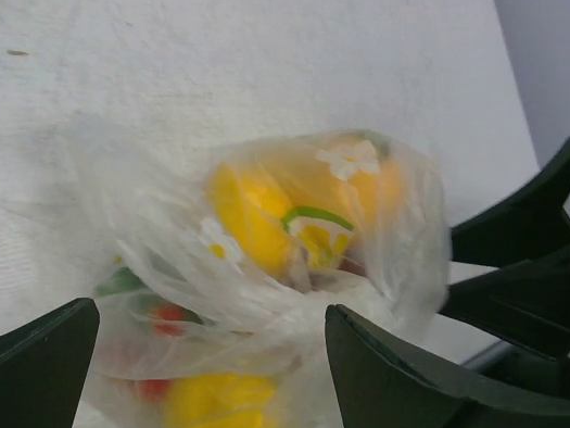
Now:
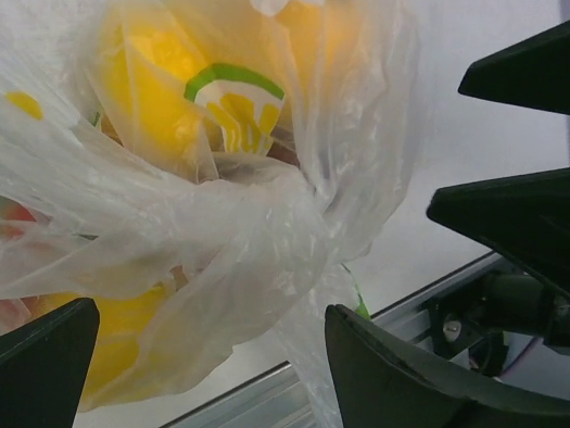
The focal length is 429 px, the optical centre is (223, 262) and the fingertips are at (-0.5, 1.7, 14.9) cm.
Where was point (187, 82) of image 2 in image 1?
[281, 219]
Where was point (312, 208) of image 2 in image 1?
[384, 307]
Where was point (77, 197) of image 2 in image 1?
[236, 306]
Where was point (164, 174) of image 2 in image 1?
[285, 288]
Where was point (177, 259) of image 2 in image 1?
[297, 348]
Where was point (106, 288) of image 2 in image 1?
[250, 369]
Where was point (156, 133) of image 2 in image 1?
[266, 255]
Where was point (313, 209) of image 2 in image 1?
[385, 308]
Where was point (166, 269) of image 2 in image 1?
[290, 356]
